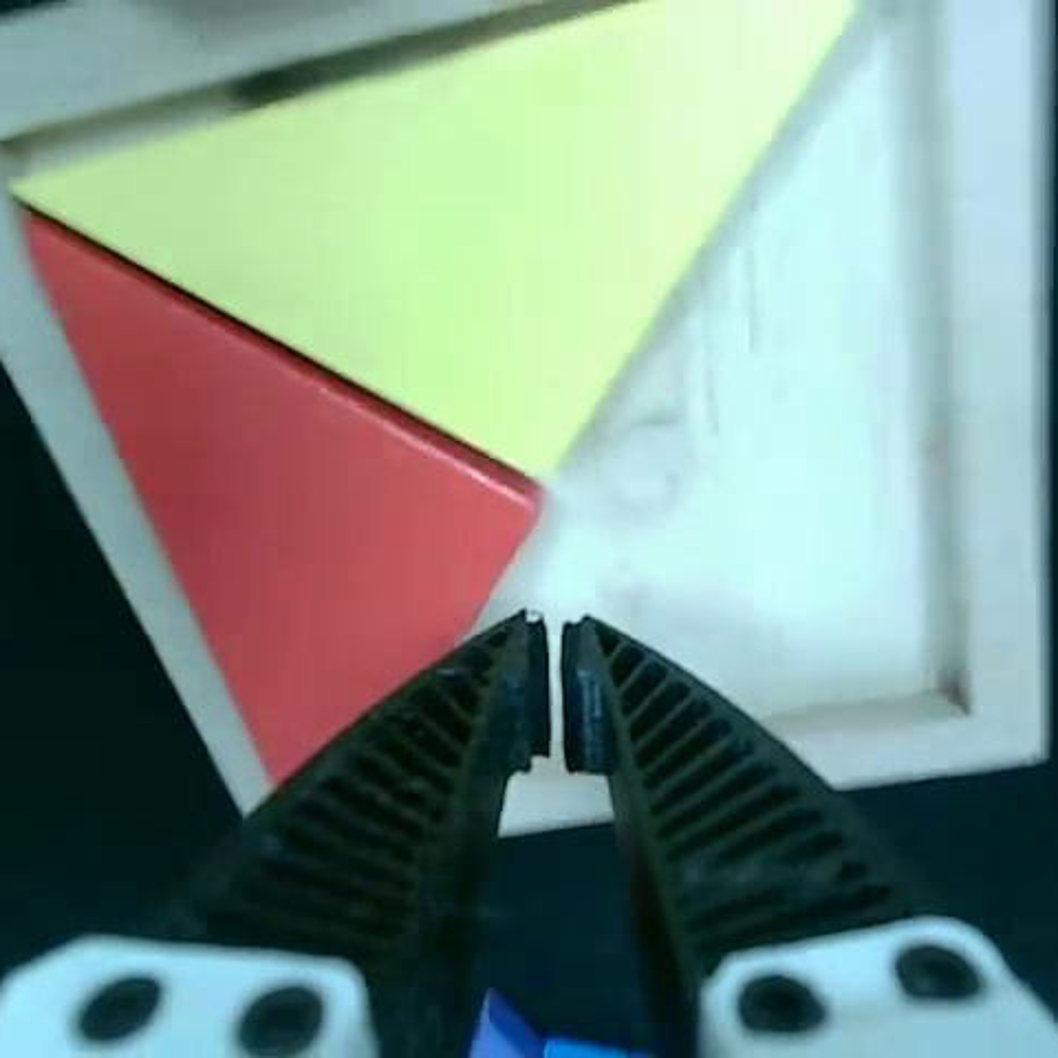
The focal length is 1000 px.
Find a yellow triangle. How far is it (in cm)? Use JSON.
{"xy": [466, 230], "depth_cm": 11.8}
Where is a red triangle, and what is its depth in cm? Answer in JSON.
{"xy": [338, 538], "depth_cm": 13.5}
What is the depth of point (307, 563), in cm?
13.7
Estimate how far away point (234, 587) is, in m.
0.139
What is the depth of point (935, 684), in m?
0.148
